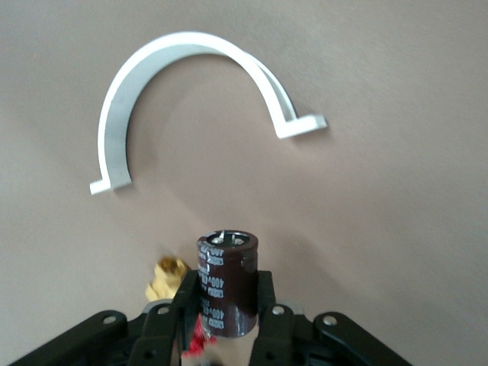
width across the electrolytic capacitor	27 mm
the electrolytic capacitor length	50 mm
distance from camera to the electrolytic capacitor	133 mm
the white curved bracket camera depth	248 mm
